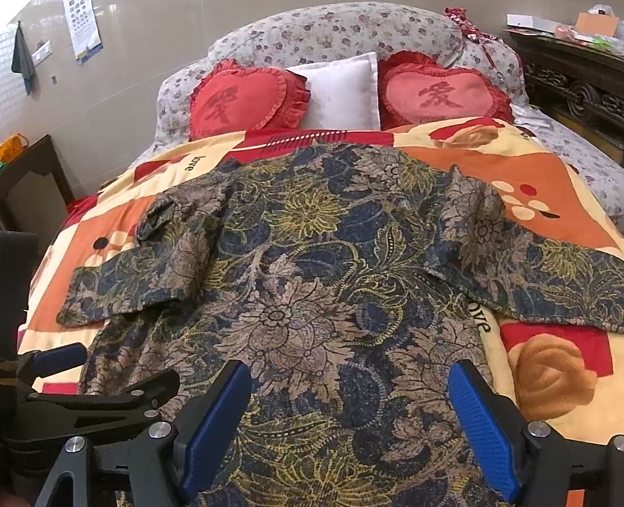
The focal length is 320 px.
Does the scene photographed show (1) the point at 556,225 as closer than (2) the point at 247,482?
No

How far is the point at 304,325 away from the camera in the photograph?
0.298 metres

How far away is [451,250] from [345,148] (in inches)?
9.82

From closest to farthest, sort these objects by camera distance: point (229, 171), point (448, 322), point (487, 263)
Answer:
point (448, 322) → point (487, 263) → point (229, 171)

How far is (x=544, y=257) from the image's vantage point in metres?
0.337

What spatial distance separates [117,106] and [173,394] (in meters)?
1.667

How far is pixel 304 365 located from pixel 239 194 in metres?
0.279

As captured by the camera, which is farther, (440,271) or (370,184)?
(370,184)

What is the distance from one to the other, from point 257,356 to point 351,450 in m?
0.122

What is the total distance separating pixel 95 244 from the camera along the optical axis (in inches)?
19.09

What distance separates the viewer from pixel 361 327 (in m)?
0.294

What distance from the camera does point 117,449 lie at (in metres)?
0.065

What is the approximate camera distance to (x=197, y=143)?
68.4 cm

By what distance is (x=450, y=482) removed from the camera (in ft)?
0.557

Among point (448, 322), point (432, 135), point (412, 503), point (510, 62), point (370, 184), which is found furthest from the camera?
point (510, 62)

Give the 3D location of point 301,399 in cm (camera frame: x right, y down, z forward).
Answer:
(-1.1, 11.8, 24.5)

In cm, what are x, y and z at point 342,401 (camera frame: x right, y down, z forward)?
(2.3, 11.9, 24.0)

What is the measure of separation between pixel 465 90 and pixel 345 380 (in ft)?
3.046

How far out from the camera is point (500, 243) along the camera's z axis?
36.0 cm

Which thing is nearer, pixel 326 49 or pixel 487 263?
pixel 487 263

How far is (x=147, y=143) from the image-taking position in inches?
55.88

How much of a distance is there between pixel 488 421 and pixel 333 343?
8.17 inches

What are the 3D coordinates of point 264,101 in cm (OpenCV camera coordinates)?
(-14.1, -42.0, 81.7)
